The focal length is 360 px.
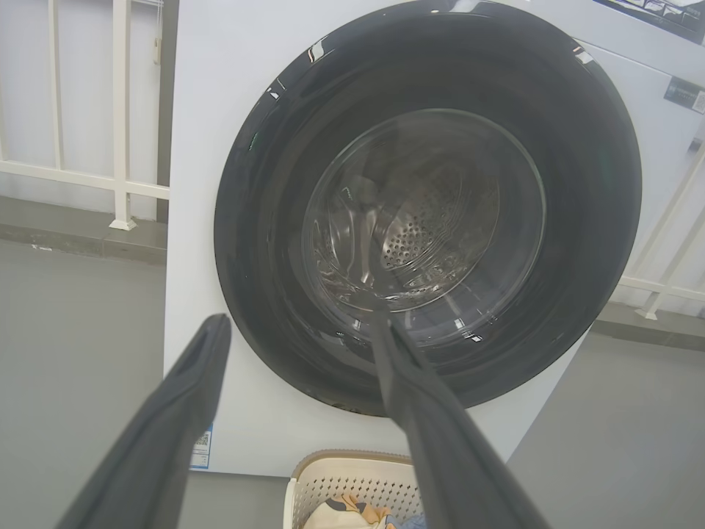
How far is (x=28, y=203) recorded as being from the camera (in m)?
1.25

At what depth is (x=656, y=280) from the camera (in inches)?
65.03

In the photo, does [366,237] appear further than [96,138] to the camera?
No

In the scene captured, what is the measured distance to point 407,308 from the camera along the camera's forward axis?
0.53 metres

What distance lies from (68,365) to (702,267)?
2.29 m

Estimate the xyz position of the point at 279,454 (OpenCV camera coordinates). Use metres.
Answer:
(-0.116, 0.306, 0.559)

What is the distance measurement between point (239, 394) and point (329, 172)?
0.33 meters

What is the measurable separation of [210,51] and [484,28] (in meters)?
0.25

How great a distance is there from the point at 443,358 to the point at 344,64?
377mm

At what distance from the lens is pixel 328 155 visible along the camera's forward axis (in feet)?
1.30

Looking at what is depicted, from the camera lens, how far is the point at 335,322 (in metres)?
0.48

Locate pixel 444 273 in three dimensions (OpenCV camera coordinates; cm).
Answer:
(12.8, 1.4, 52.5)

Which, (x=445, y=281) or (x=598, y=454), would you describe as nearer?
(x=445, y=281)

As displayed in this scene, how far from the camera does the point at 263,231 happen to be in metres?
0.40

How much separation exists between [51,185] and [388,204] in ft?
4.68

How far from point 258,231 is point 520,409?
509 mm

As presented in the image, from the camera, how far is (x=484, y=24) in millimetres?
343

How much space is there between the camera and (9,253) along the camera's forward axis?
1.05m

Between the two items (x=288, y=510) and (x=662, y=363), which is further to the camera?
(x=662, y=363)

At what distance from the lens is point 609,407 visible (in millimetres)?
1088

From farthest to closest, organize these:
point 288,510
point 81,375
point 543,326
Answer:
point 81,375 → point 543,326 → point 288,510

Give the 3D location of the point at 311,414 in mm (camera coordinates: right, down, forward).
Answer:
(-61, 226, 533)

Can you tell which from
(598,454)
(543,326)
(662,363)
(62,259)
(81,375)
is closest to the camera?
(543,326)
